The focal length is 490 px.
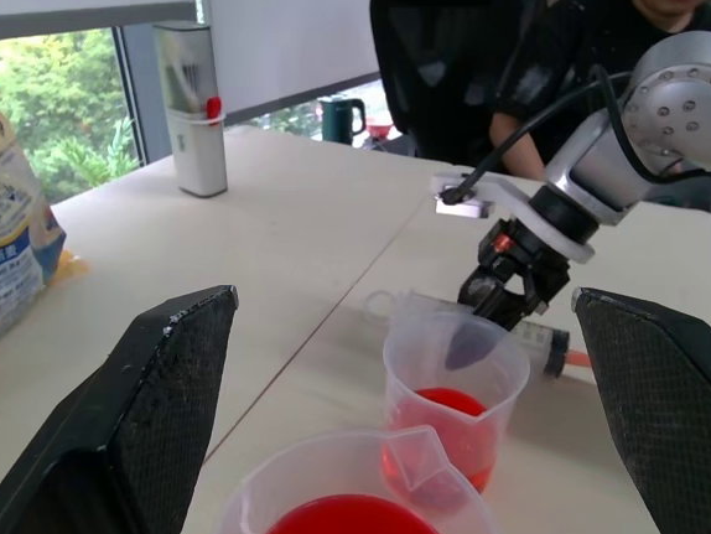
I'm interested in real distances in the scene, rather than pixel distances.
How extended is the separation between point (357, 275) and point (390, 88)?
2.552 ft

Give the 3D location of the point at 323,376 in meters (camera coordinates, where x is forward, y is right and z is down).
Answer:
(0.354, -0.023, 0.079)

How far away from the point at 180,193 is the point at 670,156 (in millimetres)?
504

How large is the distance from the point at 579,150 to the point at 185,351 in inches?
11.45

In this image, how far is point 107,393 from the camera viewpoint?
0.06m

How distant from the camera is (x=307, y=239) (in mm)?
518

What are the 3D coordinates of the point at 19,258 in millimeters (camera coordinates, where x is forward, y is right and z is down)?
(353, -245, -6)

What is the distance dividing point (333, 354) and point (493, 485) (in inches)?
5.73

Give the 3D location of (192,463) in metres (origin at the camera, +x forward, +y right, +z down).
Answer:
(0.076, -0.025, 0.031)

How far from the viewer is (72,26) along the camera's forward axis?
0.75 meters

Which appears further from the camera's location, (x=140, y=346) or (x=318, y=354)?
(x=318, y=354)

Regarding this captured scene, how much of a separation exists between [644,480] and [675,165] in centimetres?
26.8

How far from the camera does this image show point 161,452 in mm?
67

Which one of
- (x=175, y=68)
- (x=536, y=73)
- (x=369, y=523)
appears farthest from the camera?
(x=536, y=73)

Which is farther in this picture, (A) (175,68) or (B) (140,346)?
(A) (175,68)

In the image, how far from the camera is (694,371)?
0.215 feet

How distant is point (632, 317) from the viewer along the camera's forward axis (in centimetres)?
8.1

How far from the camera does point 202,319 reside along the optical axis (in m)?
0.08

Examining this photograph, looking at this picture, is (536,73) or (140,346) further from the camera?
(536,73)

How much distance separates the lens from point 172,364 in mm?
71

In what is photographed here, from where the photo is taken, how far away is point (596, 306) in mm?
93

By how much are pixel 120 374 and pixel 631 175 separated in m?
0.30

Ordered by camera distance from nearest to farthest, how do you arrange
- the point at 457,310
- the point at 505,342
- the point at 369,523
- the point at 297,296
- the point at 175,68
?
the point at 369,523
the point at 505,342
the point at 457,310
the point at 297,296
the point at 175,68
